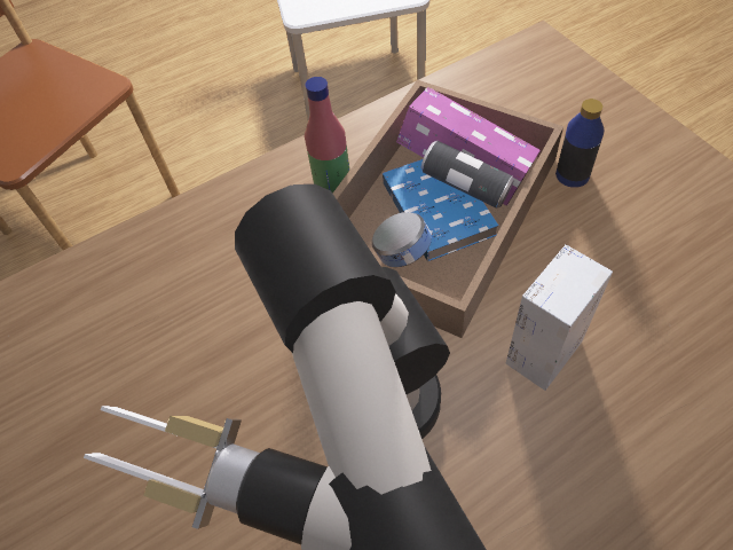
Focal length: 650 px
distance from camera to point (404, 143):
1042 mm.
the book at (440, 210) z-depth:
1009 mm.
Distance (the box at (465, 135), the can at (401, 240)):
195 mm.
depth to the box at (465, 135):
983 mm.
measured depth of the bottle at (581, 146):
978 mm.
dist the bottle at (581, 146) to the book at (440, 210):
233 mm.
